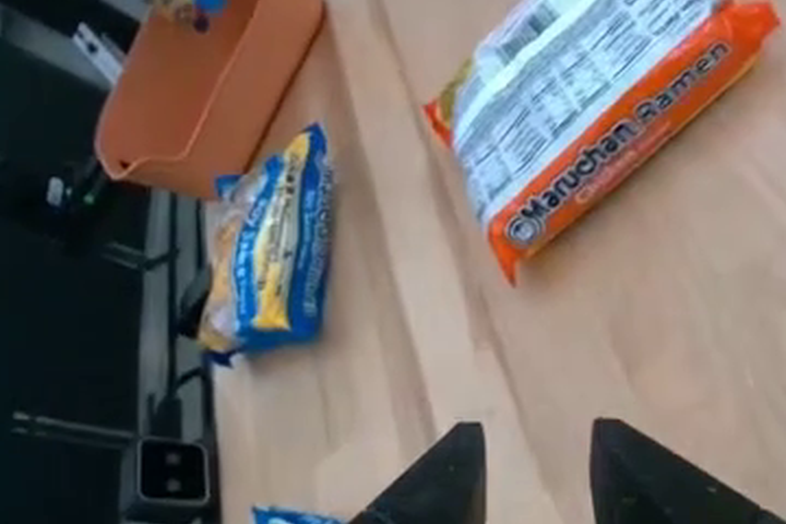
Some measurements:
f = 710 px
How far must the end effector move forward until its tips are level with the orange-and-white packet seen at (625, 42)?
7.5 inches in the pointing direction.
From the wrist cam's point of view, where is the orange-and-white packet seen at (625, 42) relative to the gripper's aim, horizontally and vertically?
2.0 inches right and 2.5 inches up, then it's aligned.
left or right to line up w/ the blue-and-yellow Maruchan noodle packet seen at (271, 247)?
Should be left.
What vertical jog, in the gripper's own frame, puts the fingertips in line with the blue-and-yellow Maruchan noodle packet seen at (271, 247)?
For the arm to point straight at the blue-and-yellow Maruchan noodle packet seen at (271, 247), its up/down shift in the gripper's own frame is 1.9 inches down.
